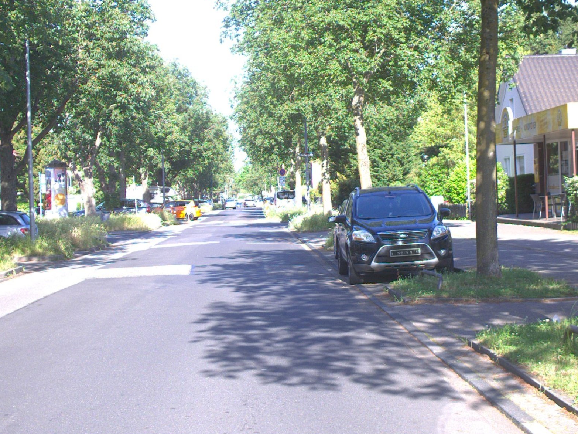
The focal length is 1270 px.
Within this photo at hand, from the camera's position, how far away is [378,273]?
858 inches

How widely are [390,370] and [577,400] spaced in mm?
2538

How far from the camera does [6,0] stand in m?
27.7

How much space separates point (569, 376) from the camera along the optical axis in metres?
9.58

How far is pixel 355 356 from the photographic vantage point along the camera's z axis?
12060 mm

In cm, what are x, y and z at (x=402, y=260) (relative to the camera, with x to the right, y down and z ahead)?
(194, 74, 2163)

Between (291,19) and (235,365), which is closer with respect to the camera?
(235,365)

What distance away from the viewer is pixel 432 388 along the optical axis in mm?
10116

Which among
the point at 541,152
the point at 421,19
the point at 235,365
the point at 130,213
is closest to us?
the point at 235,365

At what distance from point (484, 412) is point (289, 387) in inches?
72.7

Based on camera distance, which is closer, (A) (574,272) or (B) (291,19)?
(A) (574,272)

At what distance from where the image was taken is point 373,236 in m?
21.8

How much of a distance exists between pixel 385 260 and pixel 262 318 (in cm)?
604

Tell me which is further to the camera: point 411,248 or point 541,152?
point 541,152

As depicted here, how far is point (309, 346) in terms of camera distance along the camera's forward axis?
42.9ft

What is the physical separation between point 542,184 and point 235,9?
17959 millimetres

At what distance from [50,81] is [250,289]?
23530 millimetres

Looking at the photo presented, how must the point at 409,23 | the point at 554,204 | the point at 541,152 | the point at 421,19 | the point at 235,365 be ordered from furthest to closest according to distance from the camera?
the point at 541,152
the point at 554,204
the point at 421,19
the point at 409,23
the point at 235,365

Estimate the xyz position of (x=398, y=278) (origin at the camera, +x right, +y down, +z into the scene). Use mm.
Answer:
(1986, 1108, 23042)

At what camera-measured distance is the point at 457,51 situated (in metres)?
34.8

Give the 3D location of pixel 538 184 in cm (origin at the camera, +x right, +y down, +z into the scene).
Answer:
(944, -122, 4802)

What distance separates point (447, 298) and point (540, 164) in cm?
3709

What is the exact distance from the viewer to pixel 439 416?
8848mm
